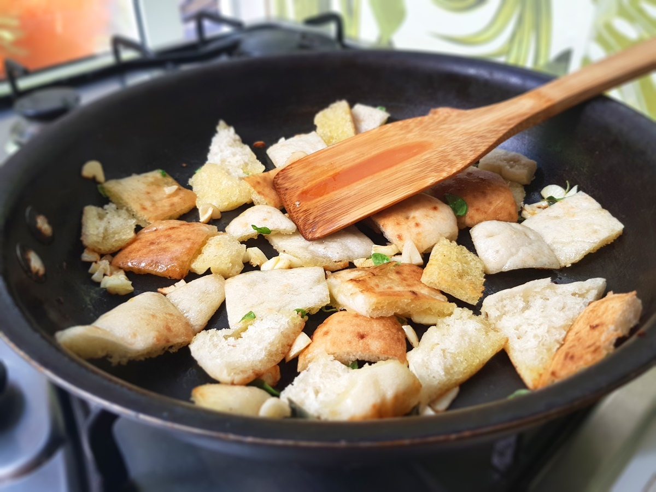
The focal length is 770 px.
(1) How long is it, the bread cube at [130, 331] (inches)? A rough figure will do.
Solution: 2
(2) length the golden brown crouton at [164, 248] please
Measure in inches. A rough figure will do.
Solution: 2
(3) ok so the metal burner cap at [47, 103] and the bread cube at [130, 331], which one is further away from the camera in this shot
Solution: metal burner cap
